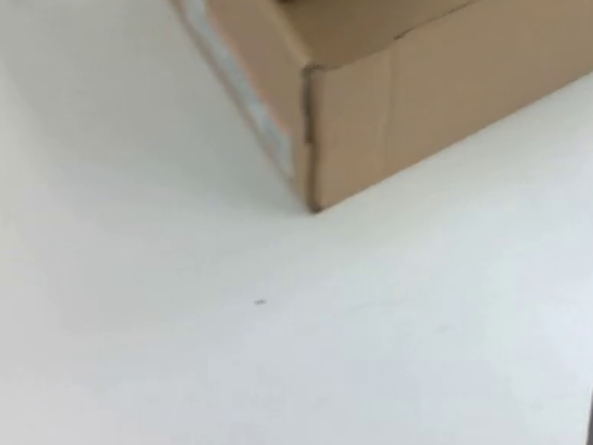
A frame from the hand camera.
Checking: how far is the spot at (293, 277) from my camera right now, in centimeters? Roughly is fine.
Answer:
44 centimeters
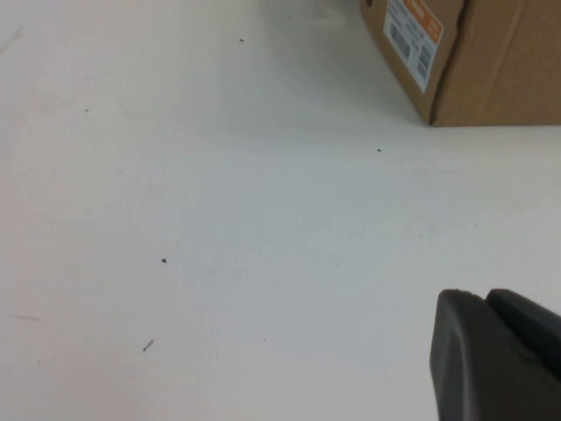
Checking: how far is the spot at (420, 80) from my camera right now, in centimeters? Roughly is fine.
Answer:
39 centimeters
